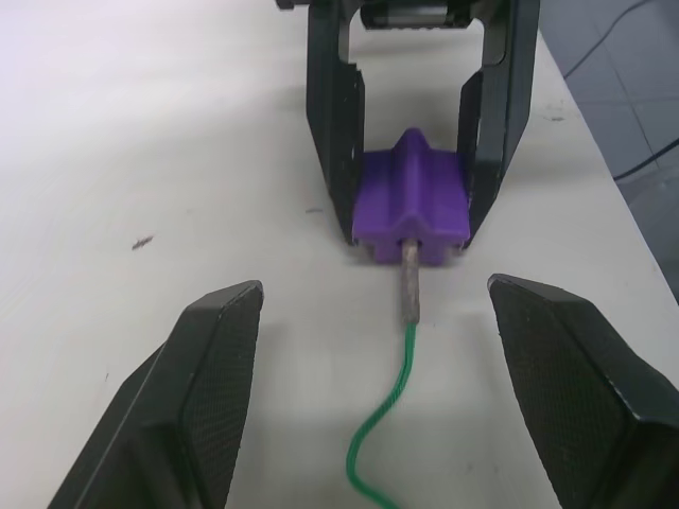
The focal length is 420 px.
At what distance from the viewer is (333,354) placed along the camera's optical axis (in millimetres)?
115

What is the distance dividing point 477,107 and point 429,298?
54 mm

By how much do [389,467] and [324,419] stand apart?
0.77 inches

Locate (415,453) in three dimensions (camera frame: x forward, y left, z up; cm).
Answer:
(10.1, -1.8, -4.9)

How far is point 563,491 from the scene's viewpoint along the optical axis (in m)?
0.071

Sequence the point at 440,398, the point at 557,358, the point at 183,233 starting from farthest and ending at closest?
the point at 183,233 → the point at 440,398 → the point at 557,358

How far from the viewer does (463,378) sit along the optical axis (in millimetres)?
108

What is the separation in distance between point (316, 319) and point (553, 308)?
65mm

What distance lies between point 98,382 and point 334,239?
0.081 meters

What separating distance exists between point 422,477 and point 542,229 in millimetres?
81

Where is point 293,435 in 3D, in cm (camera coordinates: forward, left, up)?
(10.5, 1.2, -4.6)

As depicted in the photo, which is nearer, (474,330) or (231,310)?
(231,310)

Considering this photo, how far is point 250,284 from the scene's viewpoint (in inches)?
3.96

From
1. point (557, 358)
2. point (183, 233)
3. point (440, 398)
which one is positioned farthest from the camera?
point (183, 233)

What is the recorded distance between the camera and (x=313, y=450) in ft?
0.338

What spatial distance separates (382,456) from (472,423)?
0.077ft

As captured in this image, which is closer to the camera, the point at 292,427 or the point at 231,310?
the point at 231,310

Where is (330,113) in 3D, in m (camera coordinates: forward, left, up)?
(0.114, 0.003, 0.038)

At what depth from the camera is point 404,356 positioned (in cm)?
11.3

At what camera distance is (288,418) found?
0.353ft

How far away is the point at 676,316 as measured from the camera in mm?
111

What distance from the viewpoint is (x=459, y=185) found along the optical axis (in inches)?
4.54

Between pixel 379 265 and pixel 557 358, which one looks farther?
pixel 379 265
